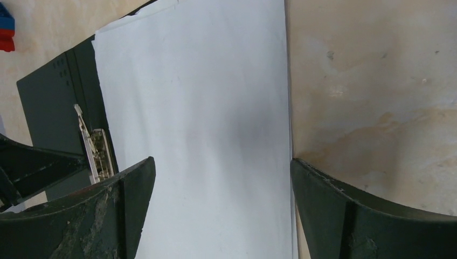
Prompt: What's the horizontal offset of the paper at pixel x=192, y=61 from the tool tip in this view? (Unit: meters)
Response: 0.024 m to the left to line up with the paper at pixel x=192, y=61.

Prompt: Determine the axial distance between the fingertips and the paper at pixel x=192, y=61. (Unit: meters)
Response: 0.079 m or so.

